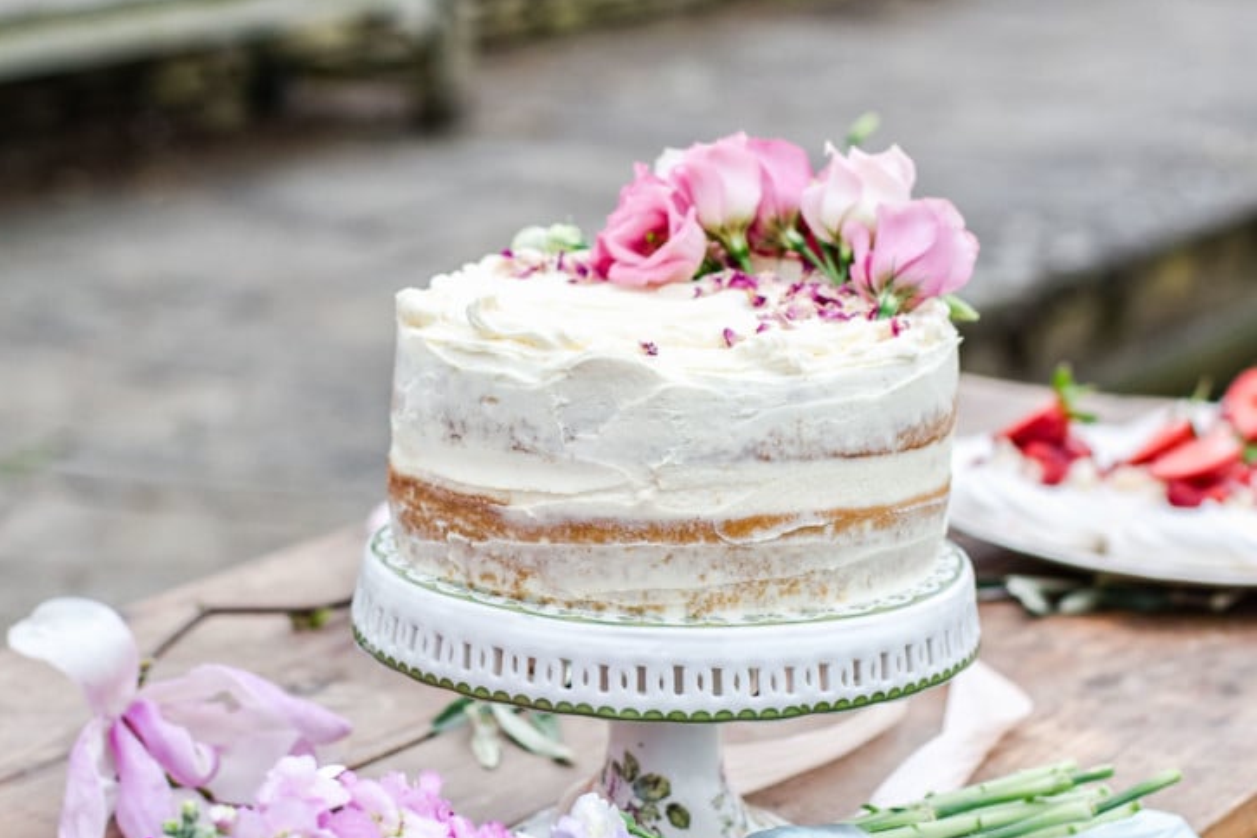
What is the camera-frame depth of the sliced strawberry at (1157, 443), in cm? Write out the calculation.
Edges: (1118, 465), (1192, 421)
Actual size across the line of sight ≈ 8.2 cm
Size in the image = √((1192 - 1118)² + (465 - 421)²) = 86 px
Focal length ≈ 2650 px
Distance from the camera = focal length · actual size / size in the image = 2650 · 8.2 / 86 = 252.7 cm
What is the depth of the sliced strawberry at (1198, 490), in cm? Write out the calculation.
Edges: (1166, 495), (1239, 487)
Actual size across the line of sight ≈ 6.9 cm
Size in the image = √((1239 - 1166)² + (495 - 487)²) = 73 px
Distance from the camera = focal length · actual size / size in the image = 2650 · 6.9 / 73 = 250.5 cm
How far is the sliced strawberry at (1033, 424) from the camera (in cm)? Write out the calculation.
Edges: (1002, 433), (1067, 433)
Actual size across the line of sight ≈ 6.3 cm
Size in the image = 1067 - 1002 = 65 px
Distance from the camera = focal length · actual size / size in the image = 2650 · 6.3 / 65 = 256.8 cm
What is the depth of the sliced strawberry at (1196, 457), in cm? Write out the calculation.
Edges: (1157, 480), (1237, 436)
Actual size across the line of sight ≈ 8.6 cm
Size in the image = √((1237 - 1157)² + (480 - 436)²) = 91 px
Distance from the camera = focal length · actual size / size in the image = 2650 · 8.6 / 91 = 250.4 cm
